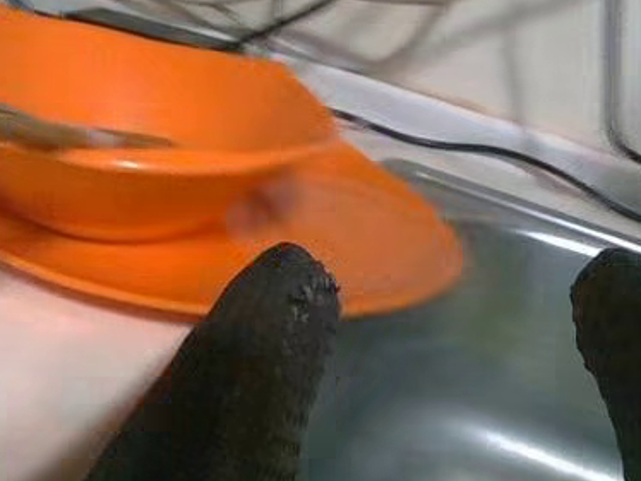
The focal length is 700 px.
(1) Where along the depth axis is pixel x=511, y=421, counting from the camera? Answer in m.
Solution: The camera is 0.49 metres from pixel x=511, y=421.
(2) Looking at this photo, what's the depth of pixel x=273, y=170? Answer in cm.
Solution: About 26 centimetres from the camera.
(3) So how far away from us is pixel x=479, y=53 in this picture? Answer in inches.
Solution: The depth is 21 inches.
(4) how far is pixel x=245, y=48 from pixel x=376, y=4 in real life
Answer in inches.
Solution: It comes to 4 inches.
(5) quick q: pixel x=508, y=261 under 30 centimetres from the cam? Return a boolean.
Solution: False
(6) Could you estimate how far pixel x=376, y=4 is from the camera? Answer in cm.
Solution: Its depth is about 54 centimetres.
